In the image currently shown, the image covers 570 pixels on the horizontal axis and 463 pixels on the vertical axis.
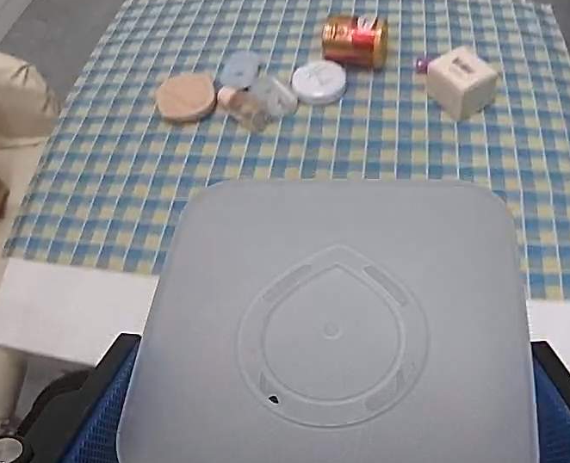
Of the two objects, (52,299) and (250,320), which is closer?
(250,320)

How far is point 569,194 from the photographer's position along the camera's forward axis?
1.473 feet

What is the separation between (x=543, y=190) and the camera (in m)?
0.456

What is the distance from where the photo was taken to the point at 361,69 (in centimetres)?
56.5

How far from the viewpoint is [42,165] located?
55.6 centimetres

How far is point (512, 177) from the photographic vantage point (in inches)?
18.41

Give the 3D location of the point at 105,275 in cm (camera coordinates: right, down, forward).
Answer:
(-16.6, 4.2, 47.3)

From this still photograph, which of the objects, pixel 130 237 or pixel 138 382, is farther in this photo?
pixel 130 237

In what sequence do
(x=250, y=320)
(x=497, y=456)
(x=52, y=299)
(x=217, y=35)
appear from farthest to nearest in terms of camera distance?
(x=217, y=35), (x=52, y=299), (x=250, y=320), (x=497, y=456)

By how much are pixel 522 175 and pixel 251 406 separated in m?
0.441

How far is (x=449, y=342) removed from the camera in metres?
0.102

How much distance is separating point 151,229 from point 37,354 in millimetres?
162

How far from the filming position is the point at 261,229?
12.3 cm

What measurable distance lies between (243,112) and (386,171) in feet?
0.537

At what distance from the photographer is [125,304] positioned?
1.497 ft

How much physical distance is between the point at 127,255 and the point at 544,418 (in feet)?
1.427

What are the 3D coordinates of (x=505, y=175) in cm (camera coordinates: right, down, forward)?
(20.6, -5.1, 46.9)

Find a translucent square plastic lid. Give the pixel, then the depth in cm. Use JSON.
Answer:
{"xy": [327, 262], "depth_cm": 11.5}
